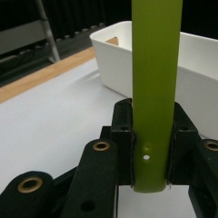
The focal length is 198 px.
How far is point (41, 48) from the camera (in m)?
2.122
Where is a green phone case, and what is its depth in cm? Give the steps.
Location: (156, 85)
Edge pixels: (132, 96), (174, 96)
Span in the image = 174 - 132 = 42 px
Actual span: about 1.6 cm
Depth = focal length * actual span / span in the image = 198 * 1.6 / 42 = 7.5 cm
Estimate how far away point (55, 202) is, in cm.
6.2
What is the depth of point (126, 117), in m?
0.090
